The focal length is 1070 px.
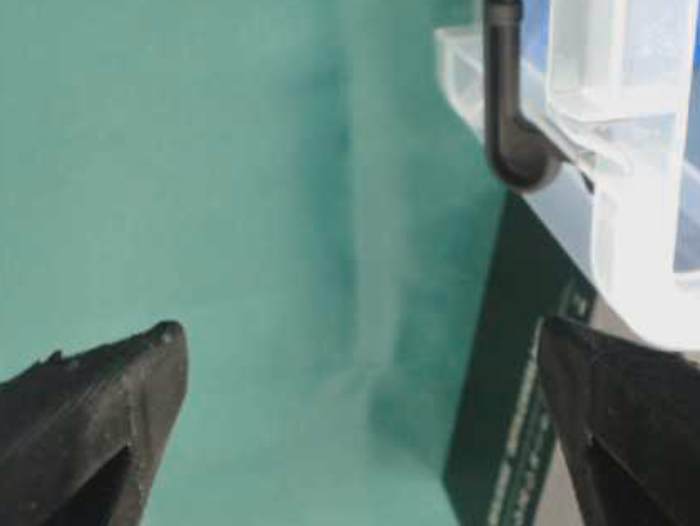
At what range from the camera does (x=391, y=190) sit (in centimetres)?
39.3

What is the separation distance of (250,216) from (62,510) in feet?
0.828

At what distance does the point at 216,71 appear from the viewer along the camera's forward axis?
0.360 metres

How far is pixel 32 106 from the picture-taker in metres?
0.352

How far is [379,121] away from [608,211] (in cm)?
15.6

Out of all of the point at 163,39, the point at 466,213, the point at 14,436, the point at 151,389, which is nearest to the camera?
the point at 14,436

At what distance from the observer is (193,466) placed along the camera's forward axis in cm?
42.8

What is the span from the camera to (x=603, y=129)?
0.222 metres

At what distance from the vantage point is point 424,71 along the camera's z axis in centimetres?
37.5

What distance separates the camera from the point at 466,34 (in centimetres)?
36.0

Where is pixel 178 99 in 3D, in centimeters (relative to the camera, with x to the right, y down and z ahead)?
(-5.8, -5.5, 36.1)

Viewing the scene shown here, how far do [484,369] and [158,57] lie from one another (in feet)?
0.559

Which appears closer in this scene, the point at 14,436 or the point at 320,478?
the point at 14,436

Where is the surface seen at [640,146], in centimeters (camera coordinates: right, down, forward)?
(6.1, -2.4, 22.4)

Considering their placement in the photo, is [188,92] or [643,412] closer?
[643,412]

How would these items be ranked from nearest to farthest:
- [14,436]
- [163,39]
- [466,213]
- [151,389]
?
1. [14,436]
2. [151,389]
3. [163,39]
4. [466,213]

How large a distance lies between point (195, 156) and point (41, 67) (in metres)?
0.058

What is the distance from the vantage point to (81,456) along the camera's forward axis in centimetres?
12.4

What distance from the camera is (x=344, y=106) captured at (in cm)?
37.5

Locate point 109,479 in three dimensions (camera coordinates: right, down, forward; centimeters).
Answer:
(-3.2, 2.9, 14.1)

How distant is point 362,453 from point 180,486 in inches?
3.00

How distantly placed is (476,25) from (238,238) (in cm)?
11.2

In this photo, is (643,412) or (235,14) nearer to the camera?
(643,412)
